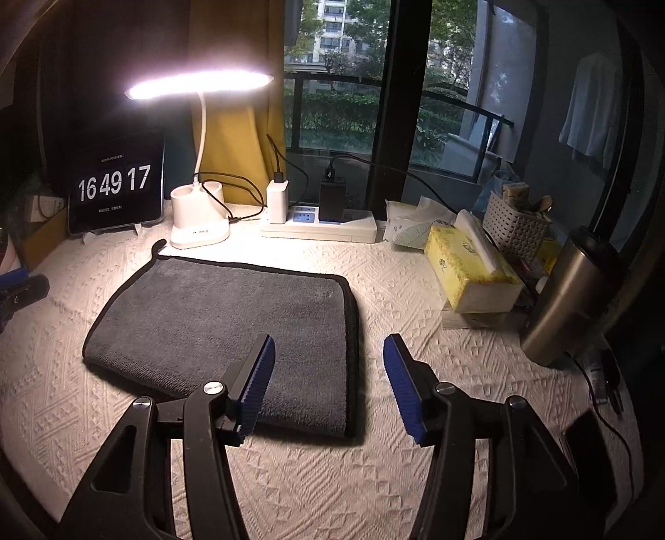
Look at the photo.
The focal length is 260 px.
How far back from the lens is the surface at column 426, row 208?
around 0.386m

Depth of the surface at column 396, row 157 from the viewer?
around 0.479m

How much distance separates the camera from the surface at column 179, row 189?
around 0.372m

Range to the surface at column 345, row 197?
around 0.382m

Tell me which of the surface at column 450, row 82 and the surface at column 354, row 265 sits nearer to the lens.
the surface at column 354, row 265

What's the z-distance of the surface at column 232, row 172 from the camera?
around 0.402m

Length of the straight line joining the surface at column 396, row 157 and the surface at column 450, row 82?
around 2.247m

